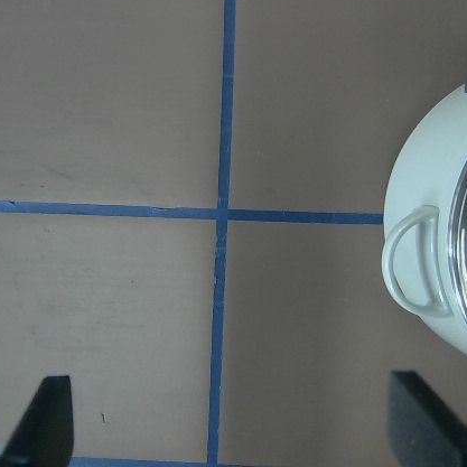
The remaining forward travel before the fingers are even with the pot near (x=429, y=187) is 198 mm.
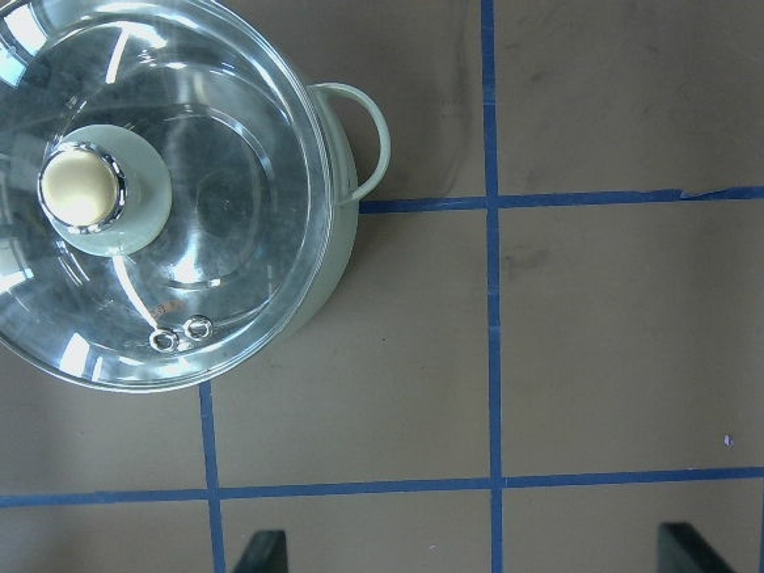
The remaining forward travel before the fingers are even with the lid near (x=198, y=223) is 225 mm.
